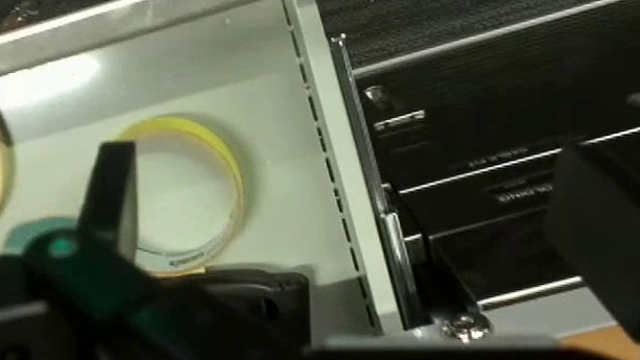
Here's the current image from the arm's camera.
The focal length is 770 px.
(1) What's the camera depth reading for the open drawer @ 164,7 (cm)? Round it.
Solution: 33 cm
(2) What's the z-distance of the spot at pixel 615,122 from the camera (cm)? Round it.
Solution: 56 cm
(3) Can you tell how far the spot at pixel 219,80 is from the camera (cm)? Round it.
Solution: 40 cm
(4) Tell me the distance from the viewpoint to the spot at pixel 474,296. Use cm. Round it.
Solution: 37 cm
